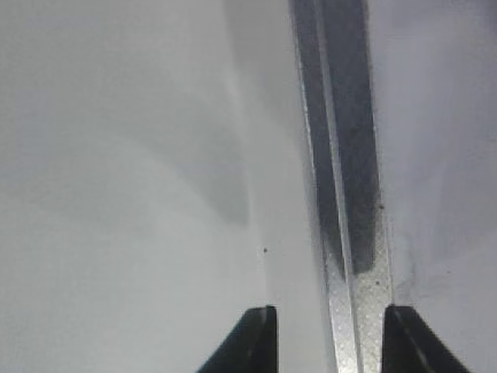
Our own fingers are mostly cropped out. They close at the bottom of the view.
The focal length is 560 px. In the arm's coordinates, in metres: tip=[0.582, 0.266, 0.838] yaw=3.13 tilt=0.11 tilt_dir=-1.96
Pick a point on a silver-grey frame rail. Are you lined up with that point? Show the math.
Silver-grey frame rail: pixel (349, 288)
Where the gripper would land: (324, 287)
Error right in the picture ≈ 0.007 m
Error up in the picture ≈ -0.001 m
Picture right, in the arm's axes = (cos(yaw), sin(yaw)) = (cos(3.13), sin(3.13)) = (-1.000, 0.012)
Picture up, in the arm's axes = (-sin(yaw), cos(yaw)) = (-0.012, -1.000)
Move = error right · picture right + error up · picture up = 0.007 · (-1.000, 0.012) + (-0.001) · (-0.012, -1.000) = (-0.007, 0.001) m
New position = tip + move = (0.582, 0.266) + (-0.007, 0.001) = (0.575, 0.267) m
Distance to move = √((-0.007)² + 0.001²) = 0.007 m
Lined up (within 0.02 m)? 0.007 < 0.02, so yes
